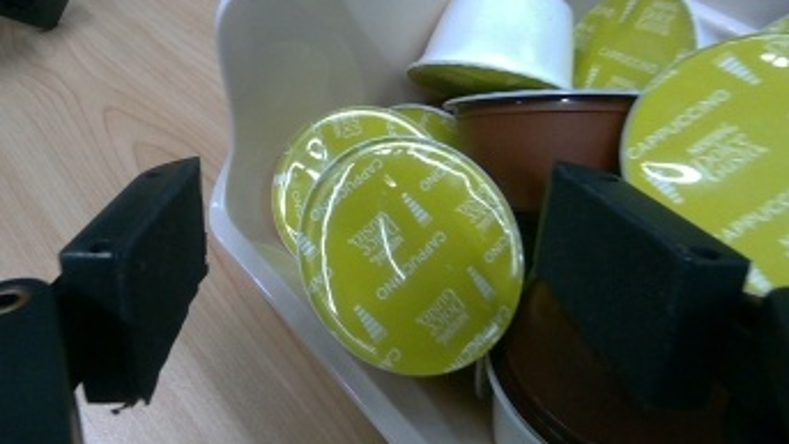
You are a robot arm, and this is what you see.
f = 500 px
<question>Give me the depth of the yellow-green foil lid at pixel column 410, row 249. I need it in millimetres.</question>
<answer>110 millimetres</answer>
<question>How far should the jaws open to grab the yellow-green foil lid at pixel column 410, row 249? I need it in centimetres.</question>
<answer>5.3 centimetres</answer>
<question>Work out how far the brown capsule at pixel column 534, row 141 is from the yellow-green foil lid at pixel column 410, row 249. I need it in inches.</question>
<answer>1.5 inches</answer>
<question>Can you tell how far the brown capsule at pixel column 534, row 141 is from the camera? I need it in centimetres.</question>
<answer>11.5 centimetres</answer>
